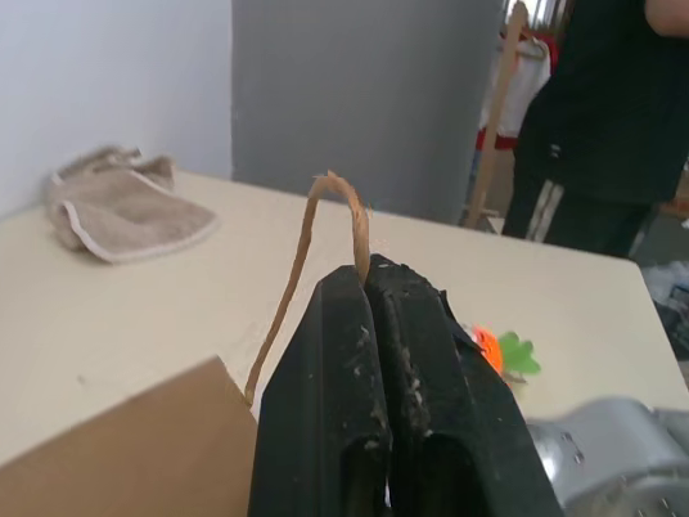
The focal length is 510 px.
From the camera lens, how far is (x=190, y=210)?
63.7cm

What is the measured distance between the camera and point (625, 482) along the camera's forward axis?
21.2cm

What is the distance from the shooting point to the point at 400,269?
85mm

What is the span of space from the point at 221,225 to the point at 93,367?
271mm

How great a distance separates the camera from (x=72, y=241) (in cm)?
54.4

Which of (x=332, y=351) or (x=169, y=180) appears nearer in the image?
(x=332, y=351)

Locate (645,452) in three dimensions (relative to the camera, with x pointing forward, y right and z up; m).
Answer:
(0.216, 0.126, -0.081)

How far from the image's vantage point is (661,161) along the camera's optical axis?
0.90m

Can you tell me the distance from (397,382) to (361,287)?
0.065ft

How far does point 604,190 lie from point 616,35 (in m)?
0.27

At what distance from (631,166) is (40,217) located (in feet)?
3.08

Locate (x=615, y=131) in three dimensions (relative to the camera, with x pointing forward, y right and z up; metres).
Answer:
(0.887, 0.474, 0.223)

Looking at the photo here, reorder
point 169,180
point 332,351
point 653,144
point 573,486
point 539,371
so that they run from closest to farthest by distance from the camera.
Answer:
point 332,351 → point 573,486 → point 539,371 → point 169,180 → point 653,144

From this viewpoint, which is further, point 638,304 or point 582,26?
point 582,26

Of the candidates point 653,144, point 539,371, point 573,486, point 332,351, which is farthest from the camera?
point 653,144

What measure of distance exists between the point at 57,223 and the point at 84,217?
0.04m

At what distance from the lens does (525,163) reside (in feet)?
3.14

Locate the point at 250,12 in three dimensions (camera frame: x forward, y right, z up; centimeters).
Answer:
(90.9, -17.5, 45.6)

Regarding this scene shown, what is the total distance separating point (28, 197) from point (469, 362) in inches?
27.40

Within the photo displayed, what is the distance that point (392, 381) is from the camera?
0.07 metres

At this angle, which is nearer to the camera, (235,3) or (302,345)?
(302,345)

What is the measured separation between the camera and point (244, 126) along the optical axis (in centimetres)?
101.8

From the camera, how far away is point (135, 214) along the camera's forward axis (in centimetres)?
60.4
